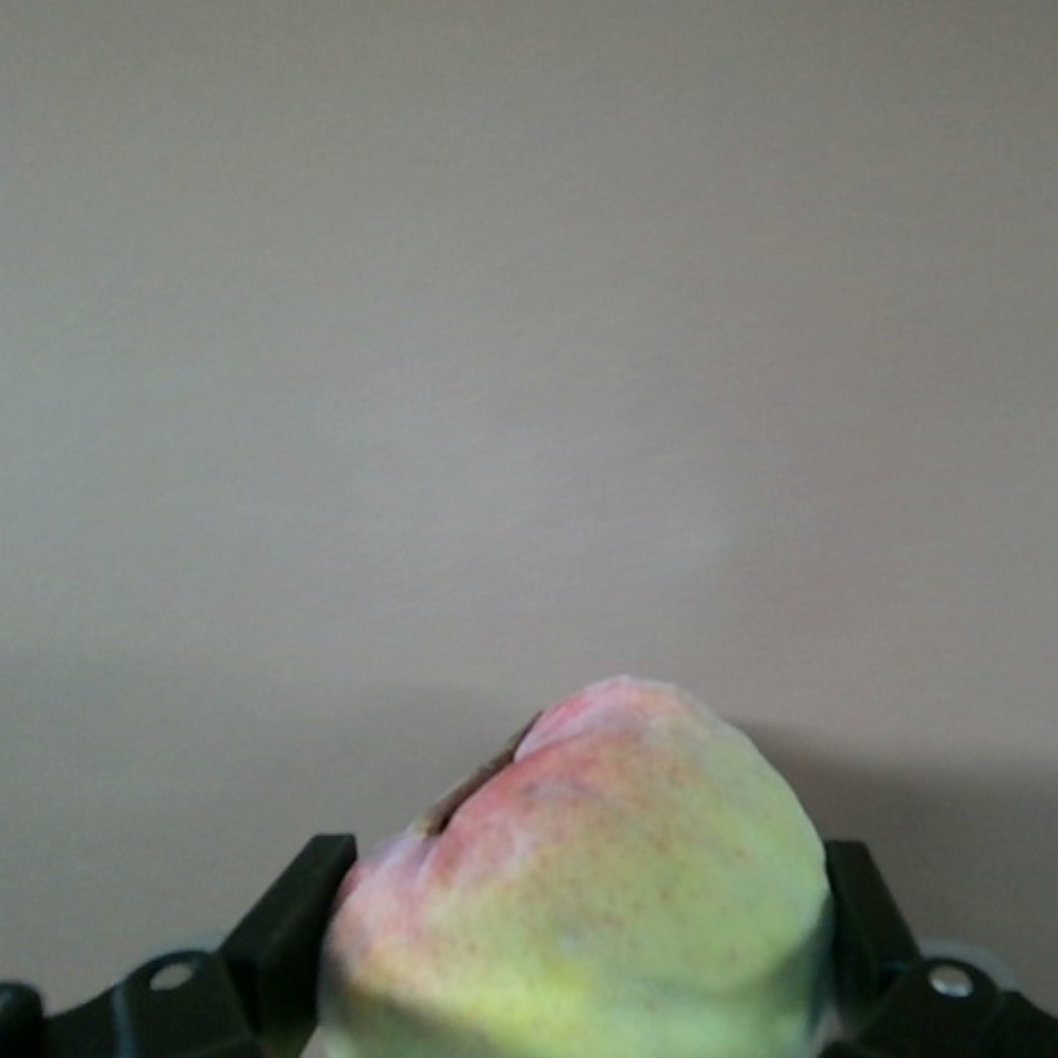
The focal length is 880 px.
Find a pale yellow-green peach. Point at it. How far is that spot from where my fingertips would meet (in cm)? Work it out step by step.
Where the fingertips would meet: pixel (597, 868), depth ≈ 16.4 cm
Pale yellow-green peach: pixel (600, 918), depth ≈ 11.4 cm
Ahead = object depth - fingertip depth = 11.4 - 16.4 = -5.0 cm
Right of the fingertips ≈ 0.4 cm
Down from the fingertips ≈ -1.1 cm
Distance = √(ahead² + right² + down²) = √((-5.0)² + 0.4² + (-1.1)²) = 5.1 cm
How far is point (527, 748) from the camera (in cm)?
14.5
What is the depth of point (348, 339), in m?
0.23
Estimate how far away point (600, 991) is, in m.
0.11
